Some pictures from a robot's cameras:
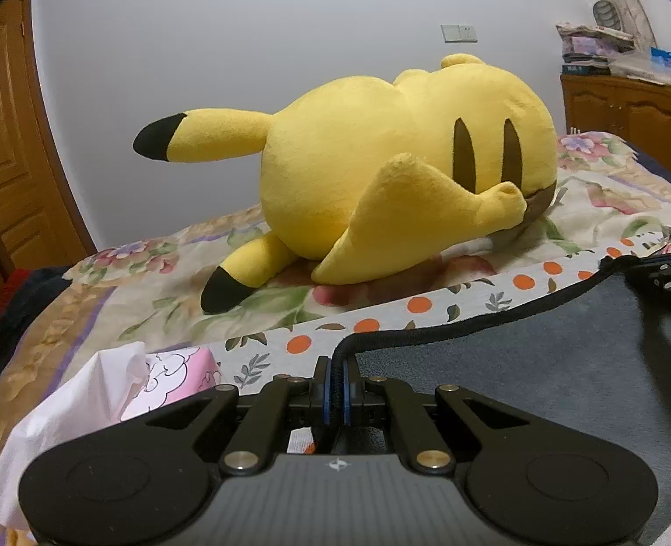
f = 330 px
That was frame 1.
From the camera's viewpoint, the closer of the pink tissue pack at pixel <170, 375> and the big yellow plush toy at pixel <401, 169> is the pink tissue pack.
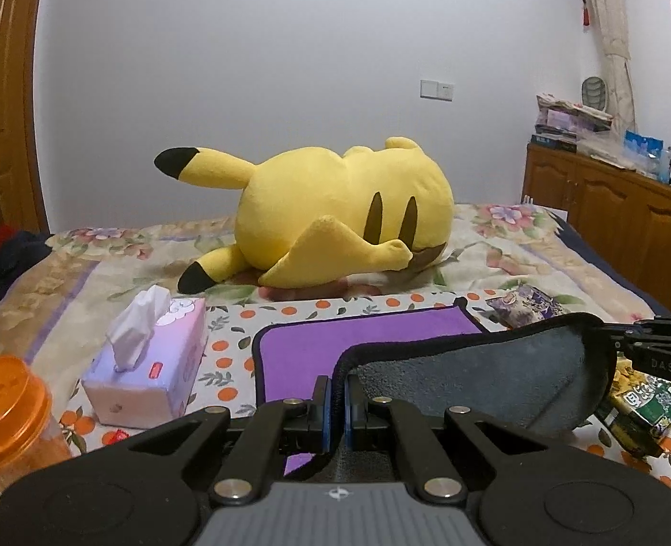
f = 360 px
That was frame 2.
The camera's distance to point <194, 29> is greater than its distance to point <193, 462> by 45 inches.
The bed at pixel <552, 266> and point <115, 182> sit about 69 inches from each other.
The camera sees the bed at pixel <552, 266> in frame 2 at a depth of 28 inches.
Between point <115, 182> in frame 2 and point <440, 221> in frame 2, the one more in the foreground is point <440, 221> in frame 2.
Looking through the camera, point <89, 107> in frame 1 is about 42 inches away.
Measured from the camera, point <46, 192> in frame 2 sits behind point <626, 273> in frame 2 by 9 inches.
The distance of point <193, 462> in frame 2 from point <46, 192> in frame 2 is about 78 inches.
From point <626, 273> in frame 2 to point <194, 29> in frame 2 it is 84 inches.
